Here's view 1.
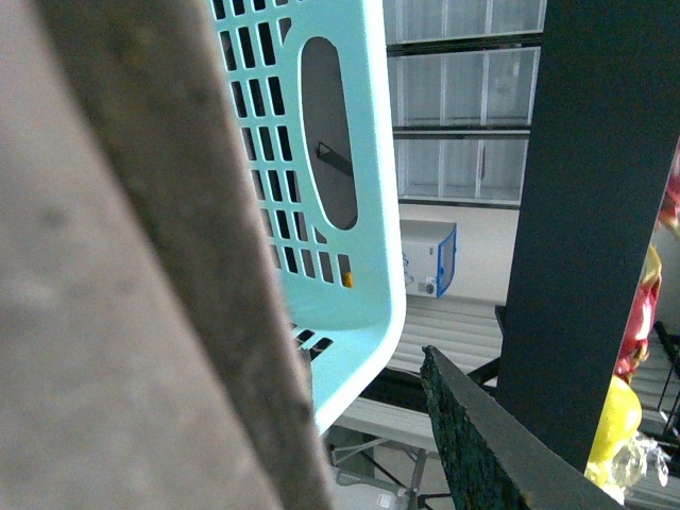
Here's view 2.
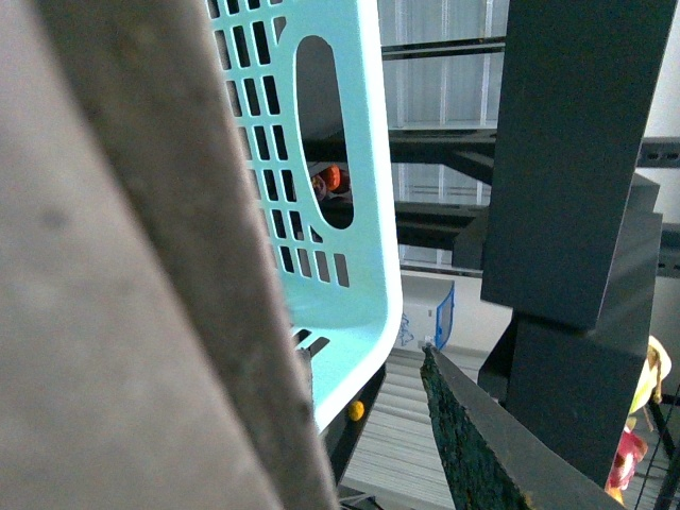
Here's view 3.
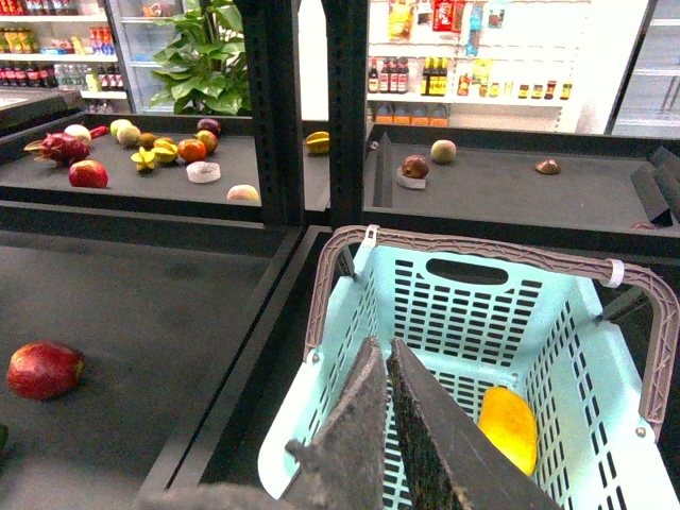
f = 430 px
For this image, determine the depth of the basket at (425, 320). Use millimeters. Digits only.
625
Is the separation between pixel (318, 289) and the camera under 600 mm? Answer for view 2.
yes
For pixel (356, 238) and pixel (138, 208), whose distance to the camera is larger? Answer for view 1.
pixel (356, 238)
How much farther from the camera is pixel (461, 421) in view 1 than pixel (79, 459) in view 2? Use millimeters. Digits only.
26
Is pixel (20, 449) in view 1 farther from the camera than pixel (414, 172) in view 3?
no
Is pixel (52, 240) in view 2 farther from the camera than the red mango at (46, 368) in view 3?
no
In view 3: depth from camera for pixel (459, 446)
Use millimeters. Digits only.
68
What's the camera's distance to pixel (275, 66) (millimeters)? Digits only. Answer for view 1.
235
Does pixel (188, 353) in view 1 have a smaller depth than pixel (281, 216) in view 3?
yes
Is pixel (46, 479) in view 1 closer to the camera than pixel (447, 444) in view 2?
yes
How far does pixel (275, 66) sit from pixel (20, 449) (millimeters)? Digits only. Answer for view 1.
225
